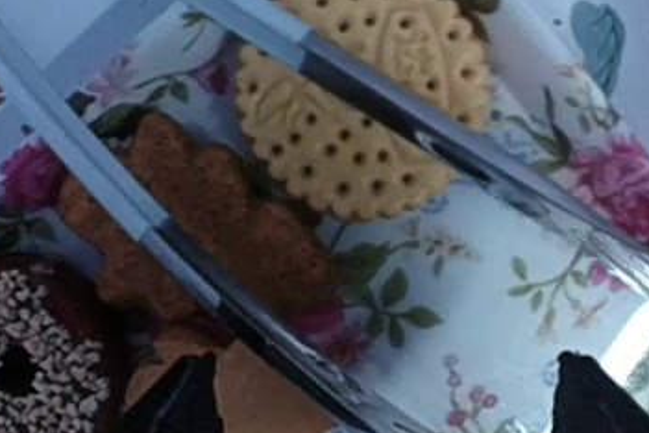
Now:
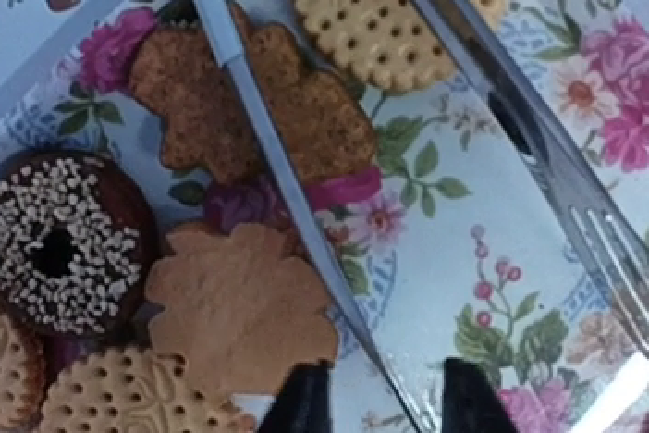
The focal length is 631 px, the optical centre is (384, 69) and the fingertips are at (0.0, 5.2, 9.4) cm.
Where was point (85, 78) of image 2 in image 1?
[11, 200]
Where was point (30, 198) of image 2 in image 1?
out of view
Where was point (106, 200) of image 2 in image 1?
[61, 312]
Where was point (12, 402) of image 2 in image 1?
out of view
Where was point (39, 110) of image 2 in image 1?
out of view
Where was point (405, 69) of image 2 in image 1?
[370, 201]
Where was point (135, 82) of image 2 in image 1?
[65, 209]
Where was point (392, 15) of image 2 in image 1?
[355, 139]
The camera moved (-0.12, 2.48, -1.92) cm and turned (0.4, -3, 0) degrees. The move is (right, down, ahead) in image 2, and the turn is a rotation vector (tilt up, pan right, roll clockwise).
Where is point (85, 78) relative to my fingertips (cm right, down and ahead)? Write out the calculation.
In image 1: (11, 200)
Lens distortion: too large to triangulate
Estimated depth ≈ 13.3 cm
Right of the camera ≈ -6.8 cm
Down from the camera ≈ 0.2 cm
Offset = (right, down, depth) - fingertips = (-6.8, 0.2, 13.3) - (0.0, 5.2, 9.4) = (-6.8, -5.0, 3.9) cm
Would the fingertips close on that exact spot? no
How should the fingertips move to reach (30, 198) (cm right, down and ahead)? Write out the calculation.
In image 1: out of view, so can't triangulate
Estimated depth ≈ 12.3 cm
Right of the camera ≈ -7.9 cm
Down from the camera ≈ 2.9 cm
Offset = (right, down, depth) - fingertips = (-7.9, 2.9, 12.3) - (0.0, 5.2, 9.4) = (-7.9, -2.3, 2.9) cm
Would the fingertips close on that exact spot? no
